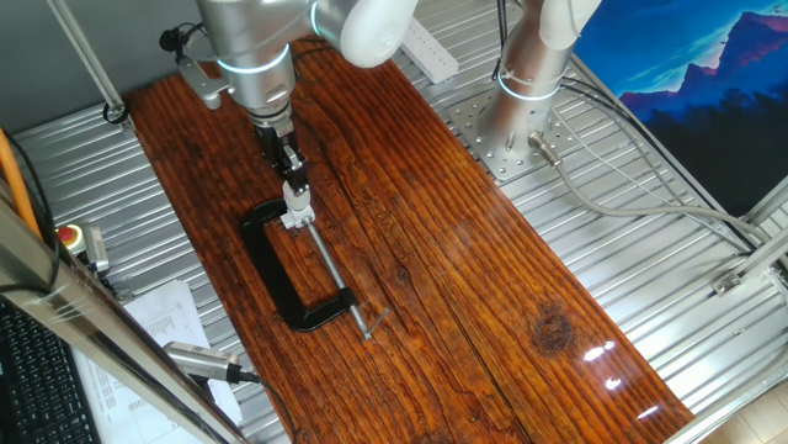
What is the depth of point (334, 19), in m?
0.684
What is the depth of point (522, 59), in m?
1.038
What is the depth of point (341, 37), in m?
0.685
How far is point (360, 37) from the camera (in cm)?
67.6
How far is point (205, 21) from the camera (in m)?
0.697
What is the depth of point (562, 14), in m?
0.917
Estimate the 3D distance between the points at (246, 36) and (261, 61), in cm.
4.5
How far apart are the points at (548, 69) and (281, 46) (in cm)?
52.4
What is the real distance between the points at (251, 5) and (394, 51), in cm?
18.3
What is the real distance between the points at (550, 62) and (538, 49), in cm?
4.0
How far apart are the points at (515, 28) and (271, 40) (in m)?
0.499
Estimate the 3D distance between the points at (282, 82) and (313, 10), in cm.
12.3
